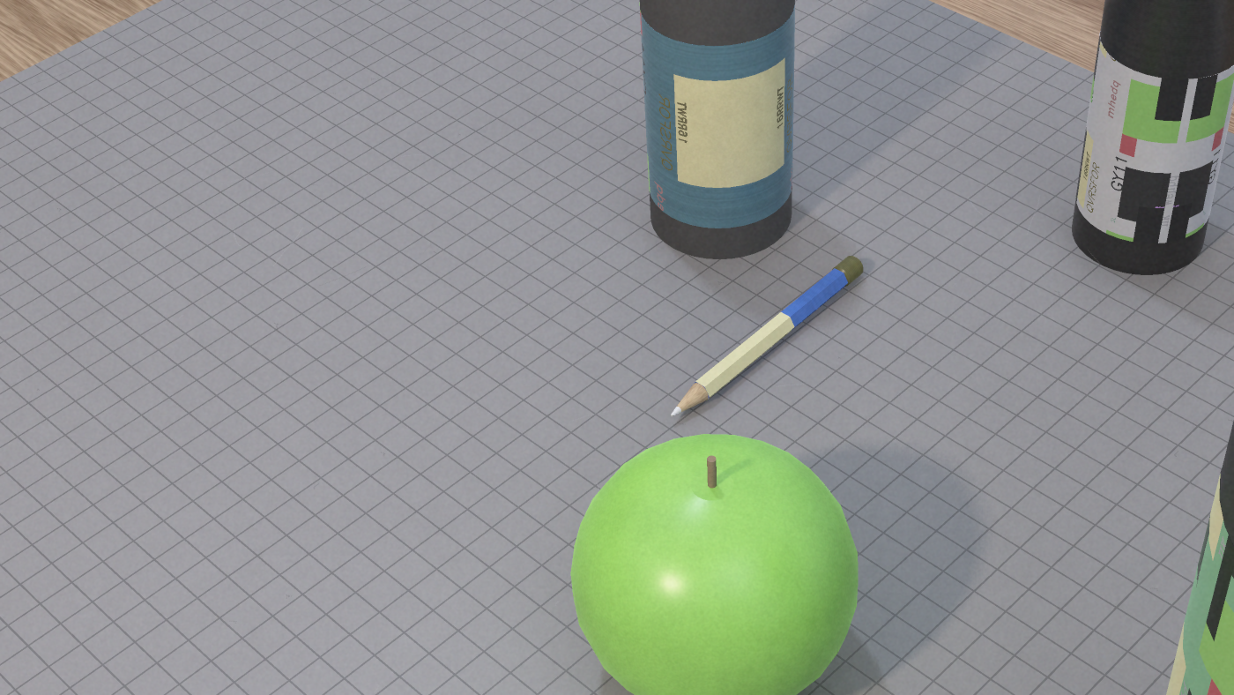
Question: Depth-wise, the pencil located at 771,333 or the surface at 6,98: which comes first?
Answer: The pencil located at 771,333.

Question: Let me check the distance from the surface at 649,578 to the pencil located at 771,333. In centimeters, please. A rough figure will do.
Answer: 17 cm.

Question: Let me check the distance from the surface at 6,98 to the surface at 1163,18. In centimeters, please. A rough figure will do.
Answer: 48 cm.

Question: I want to know how far the surface at 761,592 is from the camera. In centimeters, please. A rough figure will do.
Answer: 49 cm.

Question: what depth is the surface at 721,463 at
In centimeters, please. A rough figure will do.
Answer: 51 cm.

Question: Could you estimate how far the surface at 672,646 is from the camera (centimeters)? A rough figure will do.
Answer: 50 cm.

